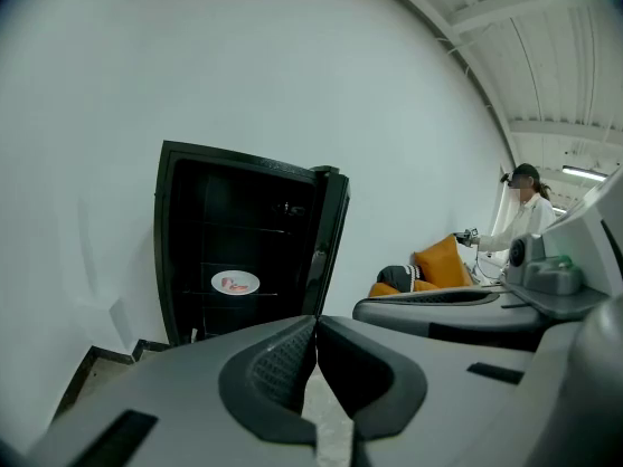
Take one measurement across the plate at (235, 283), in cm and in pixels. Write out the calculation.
Actual span ≈ 16.2 cm
Edges: (211, 283), (260, 283)
Span in the image = 260 − 211 = 49 px
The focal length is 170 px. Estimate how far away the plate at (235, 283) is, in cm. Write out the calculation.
Depth = focal length × actual span / span in the image = 170 × 16.2 / 49 = 56.2 cm
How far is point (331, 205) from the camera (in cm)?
38.6
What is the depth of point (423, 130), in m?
0.972
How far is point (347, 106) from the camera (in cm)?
72.7
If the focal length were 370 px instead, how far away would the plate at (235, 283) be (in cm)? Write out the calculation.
Depth = focal length × actual span / span in the image = 370 × 16.2 / 49 = 122.3 cm
